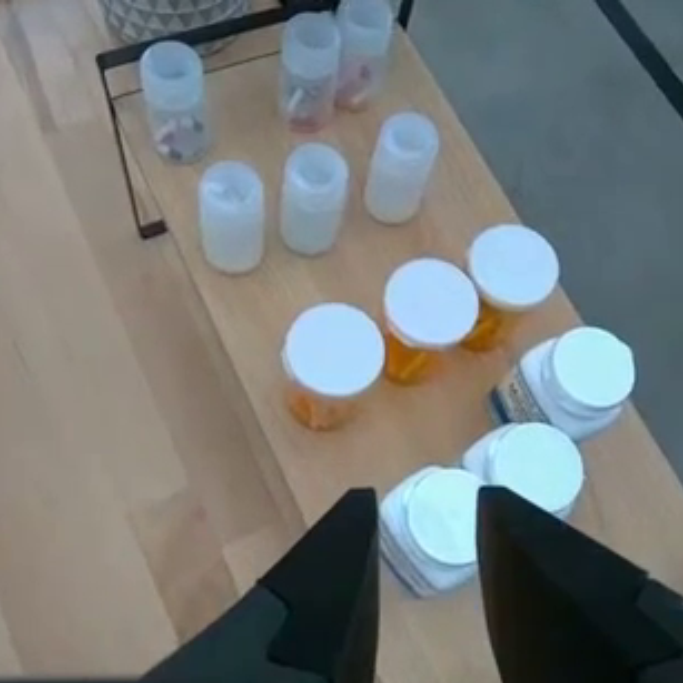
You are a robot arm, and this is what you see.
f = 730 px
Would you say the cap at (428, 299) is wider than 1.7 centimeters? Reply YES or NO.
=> YES
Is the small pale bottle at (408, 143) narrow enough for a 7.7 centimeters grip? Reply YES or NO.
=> YES
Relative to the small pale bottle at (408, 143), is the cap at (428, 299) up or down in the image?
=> down
